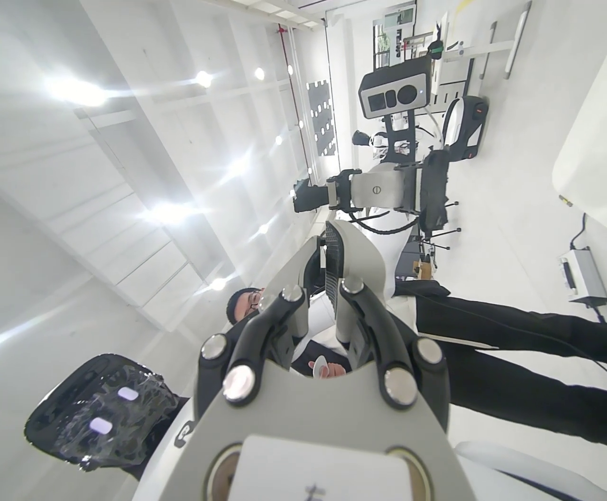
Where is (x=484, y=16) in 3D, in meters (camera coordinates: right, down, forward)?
(1.837, -2.456, 2.367)

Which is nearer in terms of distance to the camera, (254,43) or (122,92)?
(122,92)

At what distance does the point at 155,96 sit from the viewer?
9.467ft

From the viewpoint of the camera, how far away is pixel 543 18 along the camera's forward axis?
1.473 metres

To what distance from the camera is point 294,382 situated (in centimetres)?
5.9

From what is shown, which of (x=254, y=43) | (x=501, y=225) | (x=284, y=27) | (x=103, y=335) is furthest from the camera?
(x=284, y=27)

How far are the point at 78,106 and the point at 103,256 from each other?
163.2cm

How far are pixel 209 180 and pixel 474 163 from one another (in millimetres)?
3938

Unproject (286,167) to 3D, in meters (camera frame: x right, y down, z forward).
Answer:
(-0.913, -1.739, 5.474)

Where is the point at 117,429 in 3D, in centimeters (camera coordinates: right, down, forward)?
(-37.1, 35.3, 38.0)

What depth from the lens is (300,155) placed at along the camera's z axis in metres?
6.036

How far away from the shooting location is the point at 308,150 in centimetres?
629.2

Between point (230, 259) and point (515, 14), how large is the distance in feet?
15.507

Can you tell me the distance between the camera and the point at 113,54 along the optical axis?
8.149 feet

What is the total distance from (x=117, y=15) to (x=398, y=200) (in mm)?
4292

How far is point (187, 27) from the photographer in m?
3.224

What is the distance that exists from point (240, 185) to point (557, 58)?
426.6 cm

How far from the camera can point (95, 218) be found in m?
2.361

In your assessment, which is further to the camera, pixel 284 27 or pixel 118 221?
pixel 284 27

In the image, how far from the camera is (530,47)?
162.0 cm

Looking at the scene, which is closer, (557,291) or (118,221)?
(557,291)

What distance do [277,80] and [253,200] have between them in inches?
119.73

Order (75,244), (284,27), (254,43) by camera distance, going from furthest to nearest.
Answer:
(284,27) > (254,43) > (75,244)
